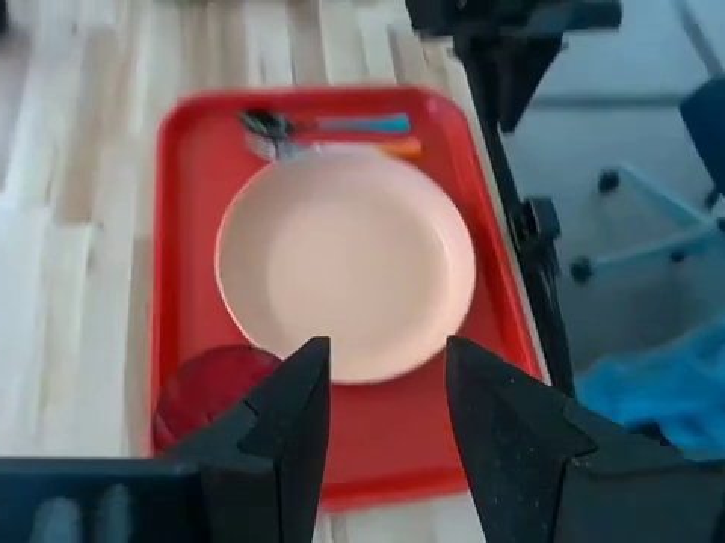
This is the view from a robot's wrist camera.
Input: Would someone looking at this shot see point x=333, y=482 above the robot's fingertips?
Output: No.
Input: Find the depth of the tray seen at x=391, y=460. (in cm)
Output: 43.8 centimeters.
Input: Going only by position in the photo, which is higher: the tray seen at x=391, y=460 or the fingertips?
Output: The fingertips.
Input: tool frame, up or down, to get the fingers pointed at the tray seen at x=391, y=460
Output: Down.
